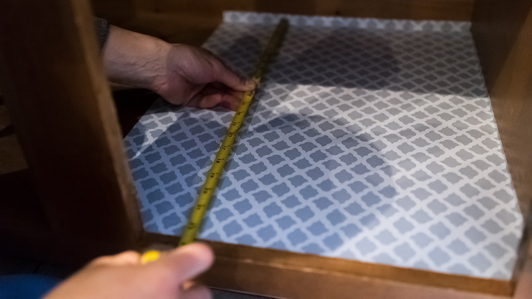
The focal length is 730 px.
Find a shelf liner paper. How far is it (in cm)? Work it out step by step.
Pixel: (342, 148)
Opposite edges: (132, 132), (506, 164)
Size in pixels = sqrt((506 - 132)^2 + (164 - 132)^2) = 375 px
Real size ≈ 56.1 cm
Distance = focal length * real size / size in pixels = 730 * 56.1 / 375 = 109.2 cm
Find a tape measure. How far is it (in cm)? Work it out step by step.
Pixel: (230, 139)
Opposite edges: (183, 244), (283, 18)
Size in pixels = sqrt((283 - 183)^2 + (244 - 18)^2) = 247 px
Real size ≈ 36.6 cm
Distance = focal length * real size / size in pixels = 730 * 36.6 / 247 = 108.2 cm
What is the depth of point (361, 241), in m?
0.95
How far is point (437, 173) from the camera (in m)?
1.05
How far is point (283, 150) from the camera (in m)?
1.10
